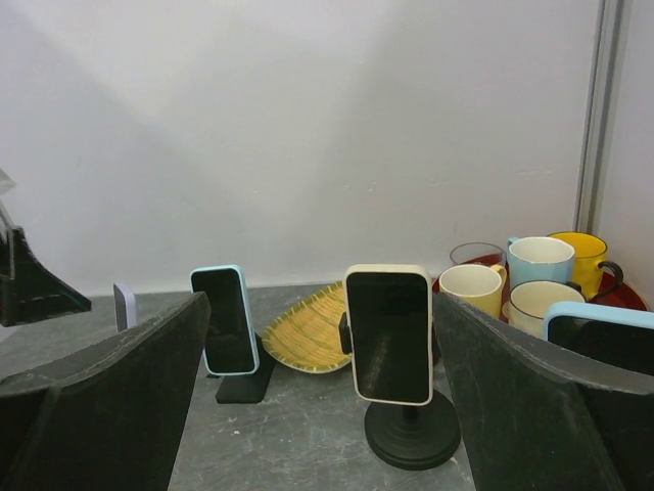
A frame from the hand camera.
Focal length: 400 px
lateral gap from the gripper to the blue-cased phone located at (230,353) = 12.6cm to the left
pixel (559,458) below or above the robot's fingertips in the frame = below
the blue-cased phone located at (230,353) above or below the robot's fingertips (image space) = below
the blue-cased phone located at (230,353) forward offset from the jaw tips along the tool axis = 16.2cm
